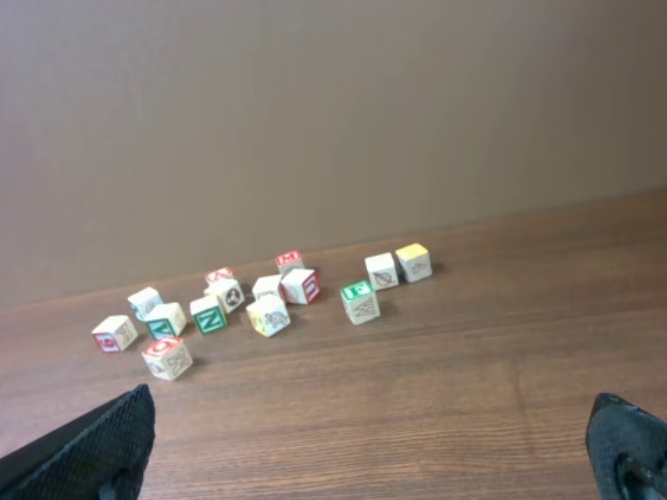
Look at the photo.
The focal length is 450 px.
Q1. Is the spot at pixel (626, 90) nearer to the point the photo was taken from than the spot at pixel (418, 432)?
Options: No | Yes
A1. No

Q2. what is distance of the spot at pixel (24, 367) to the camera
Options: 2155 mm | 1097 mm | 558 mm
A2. 558 mm

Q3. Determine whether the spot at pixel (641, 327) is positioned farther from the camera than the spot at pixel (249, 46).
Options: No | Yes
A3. No

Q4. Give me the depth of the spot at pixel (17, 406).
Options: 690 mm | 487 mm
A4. 487 mm

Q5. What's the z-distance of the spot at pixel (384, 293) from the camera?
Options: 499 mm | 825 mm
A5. 499 mm

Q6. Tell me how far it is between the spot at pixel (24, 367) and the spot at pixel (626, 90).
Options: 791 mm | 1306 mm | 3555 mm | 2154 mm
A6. 791 mm

